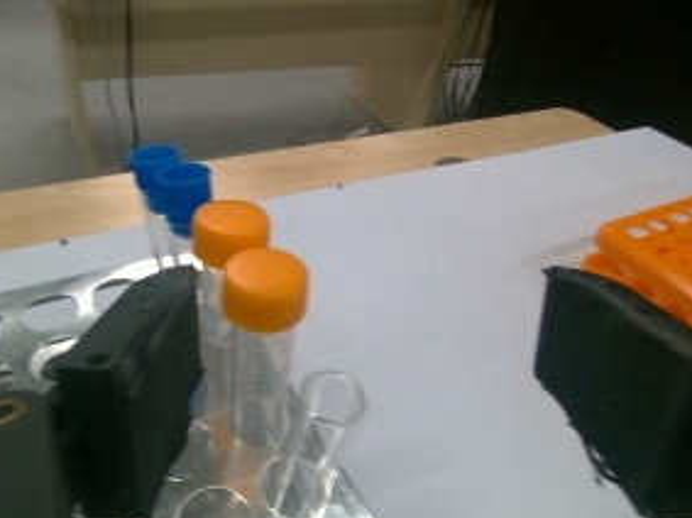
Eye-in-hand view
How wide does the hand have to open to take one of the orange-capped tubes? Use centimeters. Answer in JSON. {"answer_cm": 1.9}
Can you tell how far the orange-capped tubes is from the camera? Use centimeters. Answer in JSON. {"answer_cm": 12.3}
